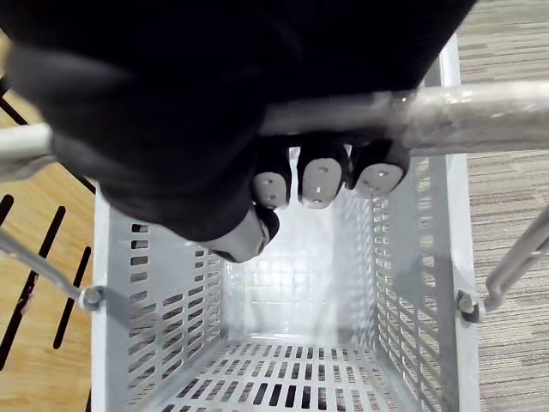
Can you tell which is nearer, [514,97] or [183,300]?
[514,97]

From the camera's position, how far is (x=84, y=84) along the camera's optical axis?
0.135 ft

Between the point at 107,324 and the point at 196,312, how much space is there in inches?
4.85

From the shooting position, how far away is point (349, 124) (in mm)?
71

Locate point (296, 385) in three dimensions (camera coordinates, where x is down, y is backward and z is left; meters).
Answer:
(0.169, -0.257, -0.029)

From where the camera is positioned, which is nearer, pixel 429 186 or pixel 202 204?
pixel 202 204

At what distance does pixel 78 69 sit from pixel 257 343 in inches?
14.14

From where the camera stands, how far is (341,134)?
7.5 cm

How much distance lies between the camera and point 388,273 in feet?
0.948

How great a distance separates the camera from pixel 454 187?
0.480 feet

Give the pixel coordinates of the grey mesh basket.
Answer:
[154,287]

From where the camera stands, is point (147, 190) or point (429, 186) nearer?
point (147, 190)

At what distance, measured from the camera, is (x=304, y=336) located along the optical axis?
1.150ft

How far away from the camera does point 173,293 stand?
10.46 inches

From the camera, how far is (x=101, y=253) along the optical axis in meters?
0.195

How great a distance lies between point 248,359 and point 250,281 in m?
0.101

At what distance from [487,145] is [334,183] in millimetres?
42

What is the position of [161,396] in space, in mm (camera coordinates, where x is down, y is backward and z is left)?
(167, -238, 98)
